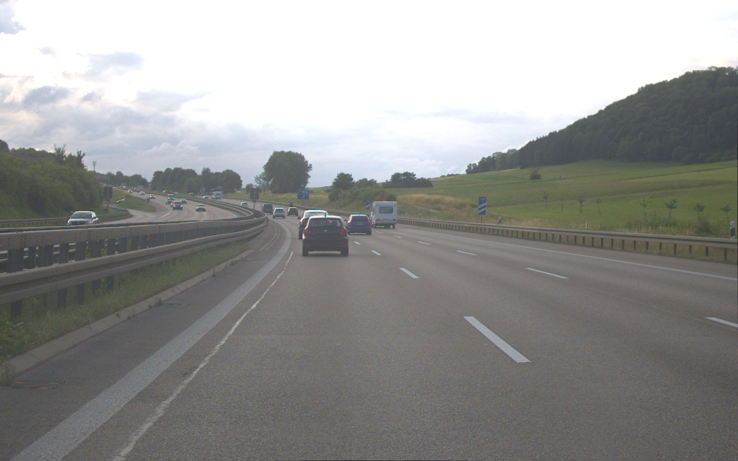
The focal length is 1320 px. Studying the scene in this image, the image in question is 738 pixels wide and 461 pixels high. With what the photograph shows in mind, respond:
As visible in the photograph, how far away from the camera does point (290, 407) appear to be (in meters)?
10.2

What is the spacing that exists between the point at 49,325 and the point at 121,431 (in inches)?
223

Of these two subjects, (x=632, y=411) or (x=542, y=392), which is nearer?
(x=632, y=411)

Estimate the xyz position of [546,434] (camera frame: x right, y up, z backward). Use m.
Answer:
(1.24, -1.43, -9.08)

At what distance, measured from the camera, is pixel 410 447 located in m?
8.55

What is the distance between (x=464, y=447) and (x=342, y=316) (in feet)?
35.3

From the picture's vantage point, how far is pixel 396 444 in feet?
28.3

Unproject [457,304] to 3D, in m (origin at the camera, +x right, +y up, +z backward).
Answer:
(1.52, -1.30, -22.03)

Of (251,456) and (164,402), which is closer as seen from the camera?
(251,456)

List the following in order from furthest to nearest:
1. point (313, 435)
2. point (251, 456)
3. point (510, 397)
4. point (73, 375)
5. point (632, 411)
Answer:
point (73, 375) → point (510, 397) → point (632, 411) → point (313, 435) → point (251, 456)

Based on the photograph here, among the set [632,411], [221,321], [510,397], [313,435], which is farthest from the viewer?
[221,321]

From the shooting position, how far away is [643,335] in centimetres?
1646

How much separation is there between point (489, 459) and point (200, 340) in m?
7.68

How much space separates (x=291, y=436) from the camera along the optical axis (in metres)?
9.01

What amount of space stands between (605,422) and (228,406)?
290 centimetres

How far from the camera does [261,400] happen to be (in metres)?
10.6

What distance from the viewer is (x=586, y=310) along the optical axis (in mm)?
20671

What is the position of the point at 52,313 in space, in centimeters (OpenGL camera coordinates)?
(-398, -110, -1670)

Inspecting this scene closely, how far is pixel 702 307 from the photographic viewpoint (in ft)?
69.7

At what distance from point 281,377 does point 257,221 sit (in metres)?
45.2

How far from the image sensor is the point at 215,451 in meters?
8.35

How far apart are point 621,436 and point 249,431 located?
256 cm

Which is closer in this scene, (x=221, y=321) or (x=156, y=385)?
(x=156, y=385)
